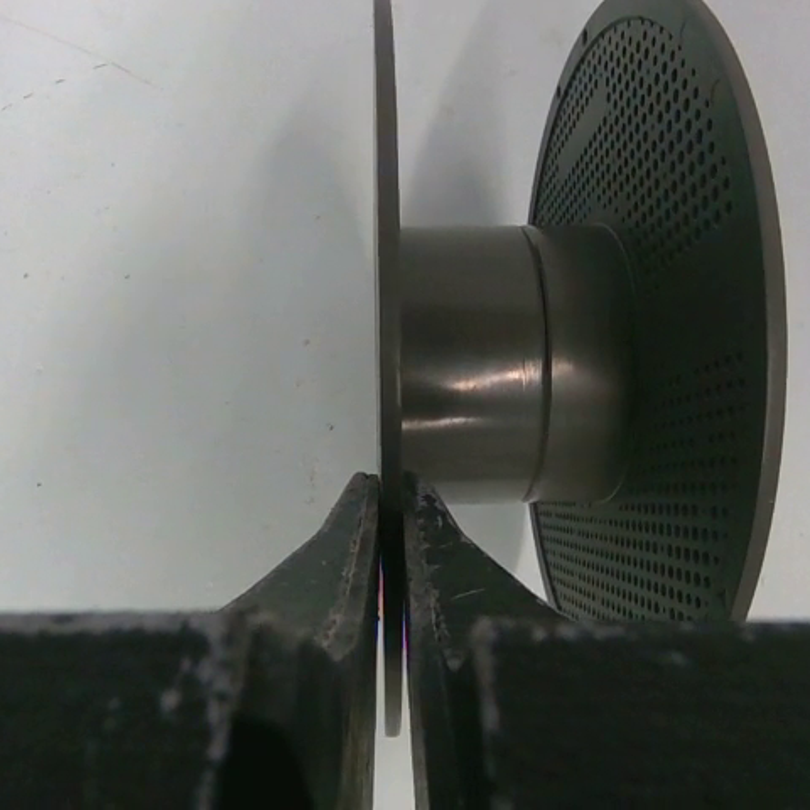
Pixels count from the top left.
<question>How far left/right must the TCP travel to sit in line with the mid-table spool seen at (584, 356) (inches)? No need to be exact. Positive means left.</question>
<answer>-2</answer>
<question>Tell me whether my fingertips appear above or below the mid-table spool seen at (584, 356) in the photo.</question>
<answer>below</answer>
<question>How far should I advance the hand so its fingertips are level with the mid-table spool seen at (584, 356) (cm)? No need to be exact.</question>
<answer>5</answer>
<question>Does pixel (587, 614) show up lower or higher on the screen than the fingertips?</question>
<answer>lower</answer>
